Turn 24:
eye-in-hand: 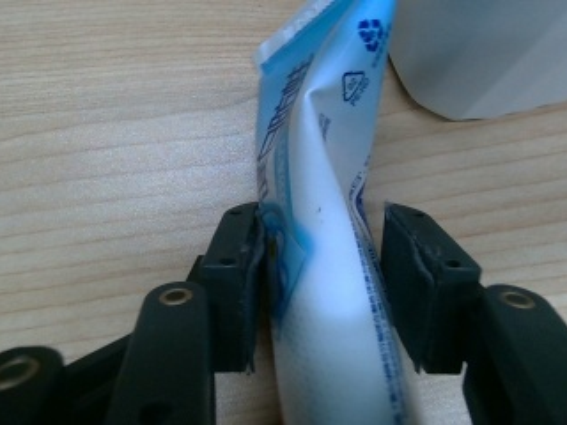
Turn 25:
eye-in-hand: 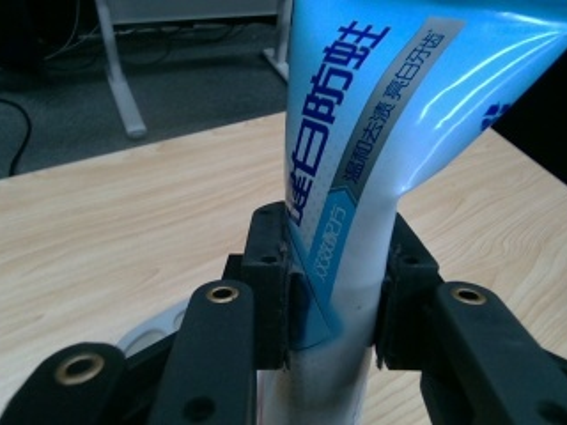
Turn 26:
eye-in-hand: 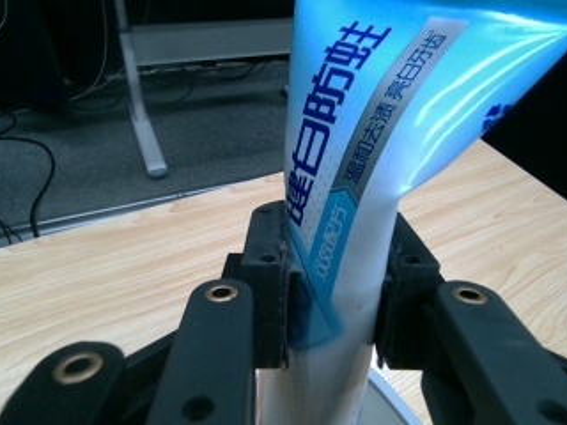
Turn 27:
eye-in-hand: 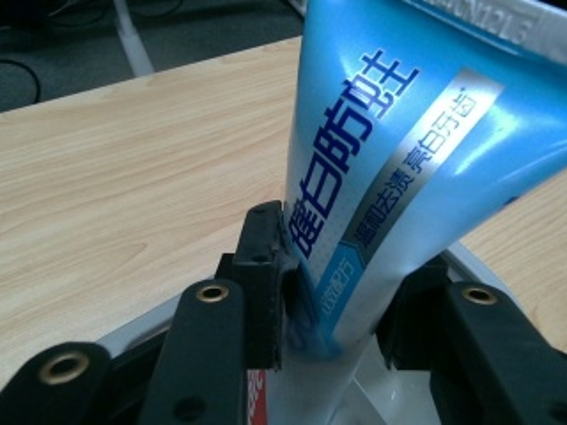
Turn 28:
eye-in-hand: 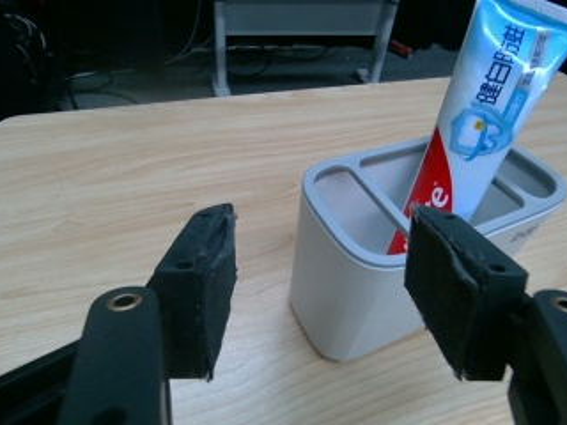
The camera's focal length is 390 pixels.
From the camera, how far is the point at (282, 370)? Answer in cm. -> 24.7 cm
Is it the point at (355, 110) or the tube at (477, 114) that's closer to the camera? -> the tube at (477, 114)
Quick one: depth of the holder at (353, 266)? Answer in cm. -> 17.7 cm
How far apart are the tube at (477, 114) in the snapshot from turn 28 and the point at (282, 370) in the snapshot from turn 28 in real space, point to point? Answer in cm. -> 19.1 cm
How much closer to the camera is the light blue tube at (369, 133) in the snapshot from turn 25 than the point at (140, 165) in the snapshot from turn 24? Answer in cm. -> 5.0 cm
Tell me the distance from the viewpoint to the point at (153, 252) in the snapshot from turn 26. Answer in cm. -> 38.1 cm
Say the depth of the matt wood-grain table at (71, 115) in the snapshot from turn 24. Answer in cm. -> 12.3 cm
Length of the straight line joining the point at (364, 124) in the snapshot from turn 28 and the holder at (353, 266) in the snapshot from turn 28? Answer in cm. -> 31.6 cm
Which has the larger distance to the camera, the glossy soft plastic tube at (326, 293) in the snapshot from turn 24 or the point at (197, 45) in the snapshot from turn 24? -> the point at (197, 45) in the snapshot from turn 24
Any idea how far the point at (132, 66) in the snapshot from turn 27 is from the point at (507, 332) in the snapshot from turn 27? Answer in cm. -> 148.9 cm
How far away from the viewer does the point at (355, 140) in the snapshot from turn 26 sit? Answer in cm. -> 6.9 cm
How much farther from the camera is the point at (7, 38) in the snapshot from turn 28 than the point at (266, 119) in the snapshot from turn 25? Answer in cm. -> 66.8 cm
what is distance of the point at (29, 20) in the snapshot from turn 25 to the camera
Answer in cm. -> 122.0 cm
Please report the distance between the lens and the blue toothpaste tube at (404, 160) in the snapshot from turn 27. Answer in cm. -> 6.5 cm
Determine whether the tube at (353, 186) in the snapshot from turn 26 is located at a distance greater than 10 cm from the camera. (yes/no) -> no
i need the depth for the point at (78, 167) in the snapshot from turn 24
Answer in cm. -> 11.9 cm
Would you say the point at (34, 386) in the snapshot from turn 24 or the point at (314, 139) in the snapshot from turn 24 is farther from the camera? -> the point at (314, 139) in the snapshot from turn 24
